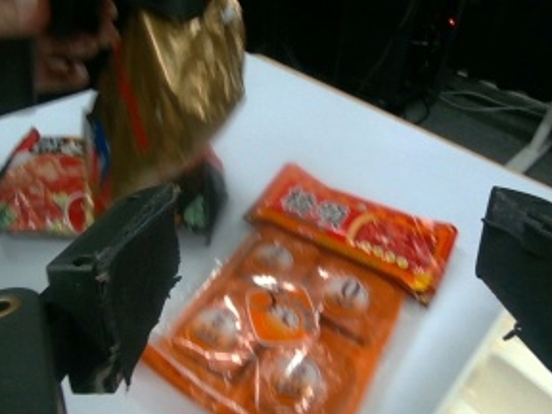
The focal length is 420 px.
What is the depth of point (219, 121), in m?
0.21
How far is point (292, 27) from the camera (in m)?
1.67
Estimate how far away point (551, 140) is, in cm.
171.2
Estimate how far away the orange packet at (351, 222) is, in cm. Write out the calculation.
Physical span ≈ 18.4 cm
Edge pixels: (271, 183), (445, 268)
Span in pixels = sqrt((445 - 271)^2 + (268 - 183)^2) = 194 px
Distance = focal length * physical span / span in pixels = 420 * 18.4 / 194 = 39.8 cm
